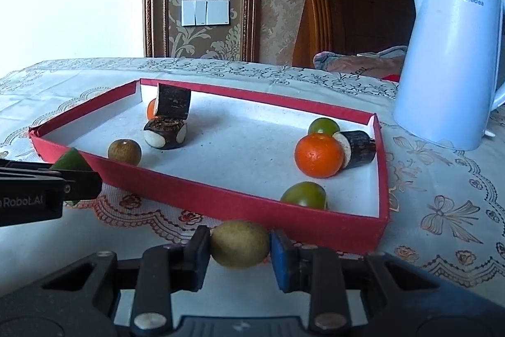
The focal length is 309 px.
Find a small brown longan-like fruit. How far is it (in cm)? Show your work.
Pixel: (240, 243)
Edges: (240, 220), (240, 269)
Apparent size = 269 - 220 = 49 px
True size ≈ 2.2 cm
Distance = focal length · true size / apparent size = 309 · 2.2 / 49 = 13.9 cm
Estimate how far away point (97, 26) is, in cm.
85.3
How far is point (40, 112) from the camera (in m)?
0.391
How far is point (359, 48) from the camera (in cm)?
130.2
